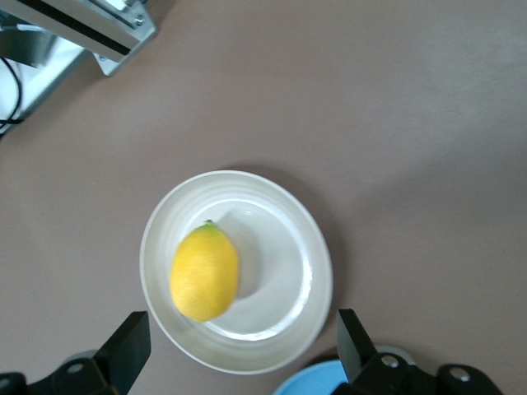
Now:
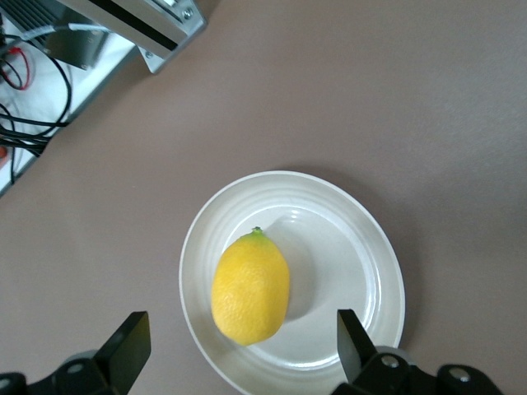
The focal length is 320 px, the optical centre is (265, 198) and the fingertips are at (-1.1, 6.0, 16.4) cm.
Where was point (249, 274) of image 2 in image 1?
[202, 262]
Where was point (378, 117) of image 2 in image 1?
[312, 123]
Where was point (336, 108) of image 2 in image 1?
[276, 114]
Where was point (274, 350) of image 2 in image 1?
[227, 325]
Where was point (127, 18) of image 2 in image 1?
[73, 24]
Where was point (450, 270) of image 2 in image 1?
[370, 250]
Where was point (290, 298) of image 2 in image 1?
[239, 280]
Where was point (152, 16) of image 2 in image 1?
[100, 22]
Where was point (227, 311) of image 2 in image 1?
[184, 294]
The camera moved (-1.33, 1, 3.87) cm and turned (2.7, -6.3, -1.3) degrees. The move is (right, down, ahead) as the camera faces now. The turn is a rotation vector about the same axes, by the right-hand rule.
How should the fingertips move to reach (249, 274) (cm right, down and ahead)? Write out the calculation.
Match in image 1: (202, 262)
Lens distortion: small
With the camera's turn undone = (202, 262) rotated by (-2.7, 6.3, 1.3) degrees = (236, 276)
Parallax in x = 236 − 249 = -13 px
Pixels from centre = 236 − 265 = -29 px
Depth = (focal length × move right − pixels from centre × move ahead) / parallax = (320 × (-1.33) − (-29) × 3.87) / (-13) = (-425.6 − (-112.23)) / (-13) = -313.37 / (-13) = 24.1 cm
Right of the camera = (x − centre x) × depth / focal length = (249 − 265) × 24.1 / 320 = -1.2 cm
Down from the camera = (y − centre y) × depth / focal length = (274 − 198) × 24.1 / 320 = 5.7 cm
From the fingertips = (right, down, depth) − fingertips = (-1.2, 5.7, 24.1) − (-1.1, 6.0, 16.4) = (-0.1, -0.3, 7.7) cm
Would closing now pinch that exact spot? no
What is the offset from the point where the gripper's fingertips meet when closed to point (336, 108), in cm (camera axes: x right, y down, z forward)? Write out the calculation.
Match in image 1: (276, 114)
Lens distortion: small
With the camera's turn undone = (276, 114) rotated by (-2.7, 6.3, 1.3) degrees = (313, 130)
Parallax in x = 313 − 336 = -23 px
Pixels from centre = 313 − 265 = 48 px
Depth = (focal length × move right − pixels from centre × move ahead) / parallax = (320 × (-1.33) − 48 × 3.87) / (-23) = (-425.6 − 185.76) / (-23) = -611.36 / (-23) = 26.6 cm
Right of the camera = (x − centre x) × depth / focal length = (336 − 265) × 26.6 / 320 = 5.9 cm
Down from the camera = (y − centre y) × depth / focal length = (108 − 198) × 26.6 / 320 = -7.5 cm
From the fingertips = (right, down, depth) − fingertips = (5.9, -7.5, 26.6) − (-1.1, 6.0, 16.4) = (7.0, -13.5, 10.2) cm
Would closing now pinch that exact spot? no
